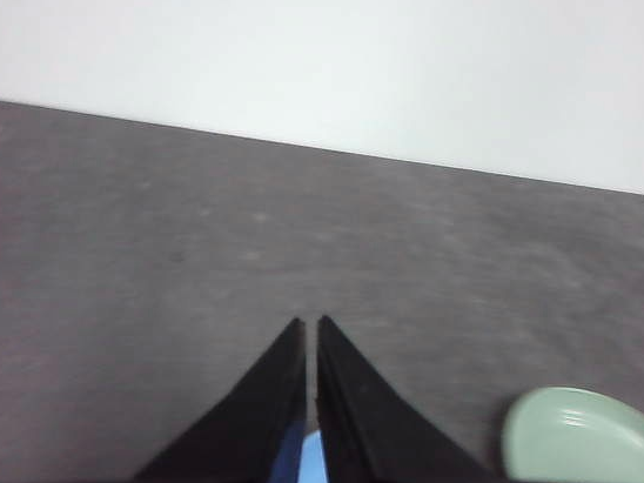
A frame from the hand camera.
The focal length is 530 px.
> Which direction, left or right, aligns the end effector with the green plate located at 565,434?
right
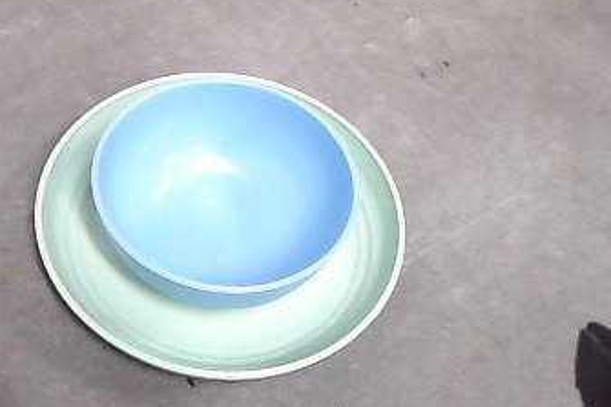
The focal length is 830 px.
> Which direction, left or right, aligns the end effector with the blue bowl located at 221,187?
left
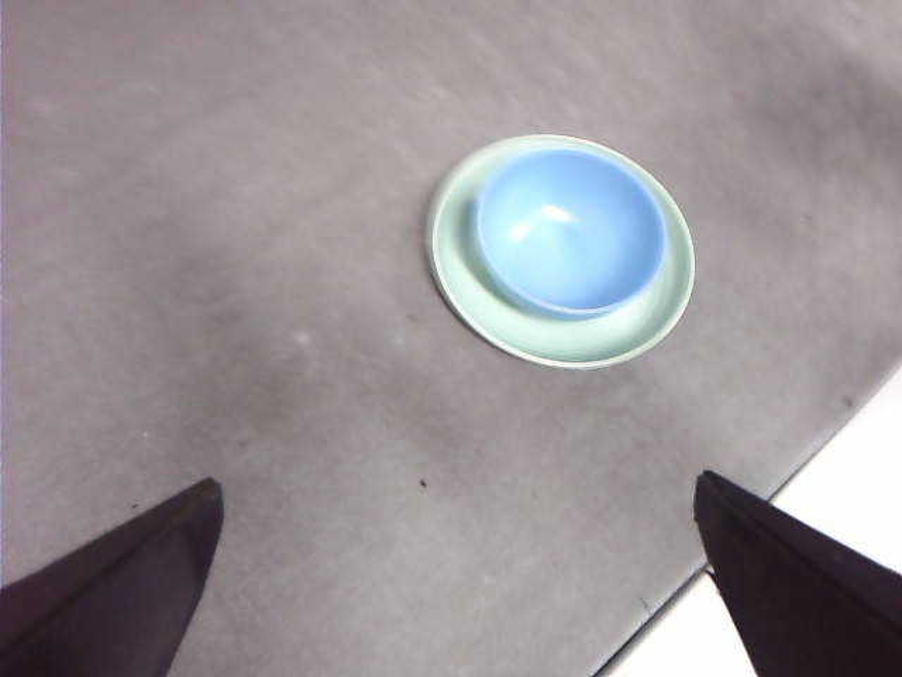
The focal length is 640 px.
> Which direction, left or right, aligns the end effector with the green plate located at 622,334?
right
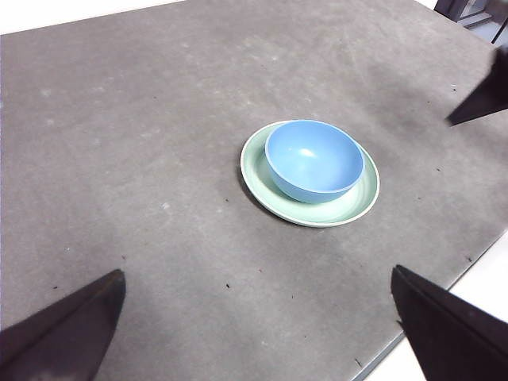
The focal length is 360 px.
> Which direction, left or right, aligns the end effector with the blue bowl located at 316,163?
right
